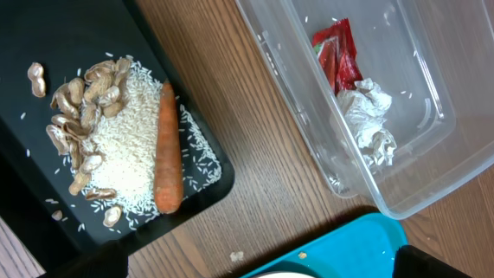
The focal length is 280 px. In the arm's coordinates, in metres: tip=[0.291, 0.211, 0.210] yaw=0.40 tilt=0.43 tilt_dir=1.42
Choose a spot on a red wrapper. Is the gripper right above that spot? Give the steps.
Red wrapper: at (332, 39)
Spot straight below the gripper: (213, 169)
Gap right in the image ≈ 0.119 m
Gap up in the image ≈ 0.138 m
Image right, in the arm's axes = (cos(yaw), sin(yaw)) = (cos(0.40), sin(0.40)) = (0.921, 0.389)
Image up, in the arm's axes = (-sin(yaw), cos(yaw)) = (-0.389, 0.921)
Move = gap right · image right + gap up · image up = 0.119 · (0.921, 0.389) + 0.138 · (-0.389, 0.921) = (0.056, 0.173) m
New position = tip + move = (0.291, 0.211) + (0.056, 0.173) = (0.347, 0.384) m
Distance to move = √(0.056² + 0.173²) = 0.182 m
Lined up (within 0.02 m)? 0.182 ≥ 0.02, so no
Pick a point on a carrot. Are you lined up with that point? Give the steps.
Carrot: at (169, 183)
Spot straight below the gripper: (213, 169)
Gap right in the image ≈ -0.043 m
Gap up in the image ≈ -0.008 m
Image right, in the arm's axes = (cos(yaw), sin(yaw)) = (cos(0.40), sin(0.40)) = (0.921, 0.389)
Image up, in the arm's axes = (-sin(yaw), cos(yaw)) = (-0.389, 0.921)
Move = gap right · image right + gap up · image up = -0.043 · (0.921, 0.389) + (-0.008) · (-0.389, 0.921) = (-0.036, -0.024) m
New position = tip + move = (0.291, 0.211) + (-0.036, -0.024) = (0.255, 0.187) m
Distance to move = √((-0.036)² + (-0.024)²) = 0.043 m
Lined up (within 0.02 m)? 0.043 ≥ 0.02, so no
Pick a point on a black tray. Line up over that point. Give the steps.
Black tray: at (57, 33)
Spot straight below the gripper: (213, 169)
Gap right in the image ≈ -0.141 m
Gap up in the image ≈ 0.128 m
Image right, in the arm's axes = (cos(yaw), sin(yaw)) = (cos(0.40), sin(0.40)) = (0.921, 0.389)
Image up, in the arm's axes = (-sin(yaw), cos(yaw)) = (-0.389, 0.921)
Move = gap right · image right + gap up · image up = -0.141 · (0.921, 0.389) + 0.128 · (-0.389, 0.921) = (-0.180, 0.063) m
New position = tip + move = (0.291, 0.211) + (-0.180, 0.063) = (0.111, 0.274) m
Distance to move = √((-0.180)² + 0.063²) = 0.191 m
Already lined up (within 0.02 m)? 0.191 ≥ 0.02, so no
